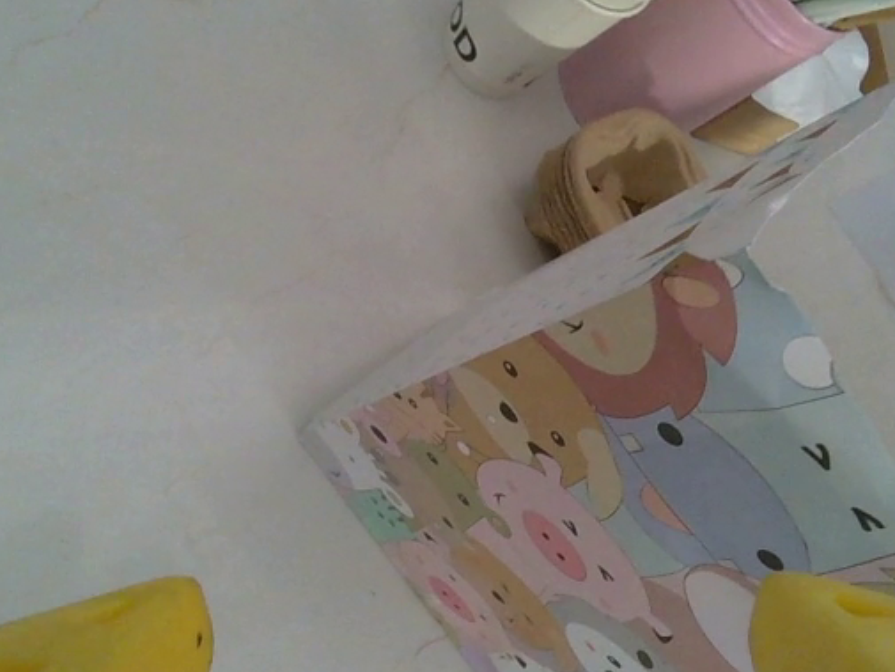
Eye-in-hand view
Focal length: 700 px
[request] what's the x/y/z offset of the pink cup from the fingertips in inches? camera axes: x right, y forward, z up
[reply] (5.6, 11.7, 8.4)
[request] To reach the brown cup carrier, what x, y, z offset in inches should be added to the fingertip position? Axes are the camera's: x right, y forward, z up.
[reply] (3.8, 13.4, 6.0)
